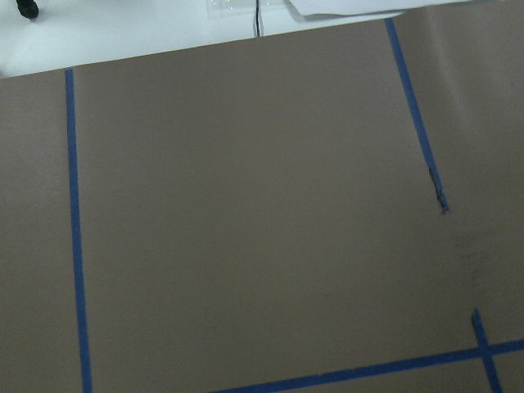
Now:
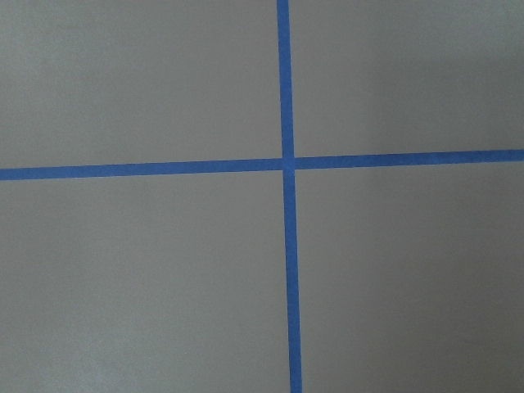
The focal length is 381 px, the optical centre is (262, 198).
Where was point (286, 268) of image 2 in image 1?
out of view
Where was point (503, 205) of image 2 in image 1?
out of view
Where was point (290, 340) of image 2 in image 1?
out of view
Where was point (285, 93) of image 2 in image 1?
[86, 354]
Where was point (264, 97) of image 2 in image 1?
[70, 358]
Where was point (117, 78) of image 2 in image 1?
out of view
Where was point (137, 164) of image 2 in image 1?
out of view
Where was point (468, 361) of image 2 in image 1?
out of view
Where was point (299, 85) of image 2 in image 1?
[97, 346]
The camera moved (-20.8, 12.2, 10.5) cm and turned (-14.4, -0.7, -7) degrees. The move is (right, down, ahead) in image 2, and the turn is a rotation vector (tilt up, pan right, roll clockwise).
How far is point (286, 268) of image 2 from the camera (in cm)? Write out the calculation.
In image 1: out of view, so can't triangulate
Depth ≈ 31.8 cm
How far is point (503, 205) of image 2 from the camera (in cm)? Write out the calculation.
In image 1: out of view, so can't triangulate
Depth ≈ 31.0 cm
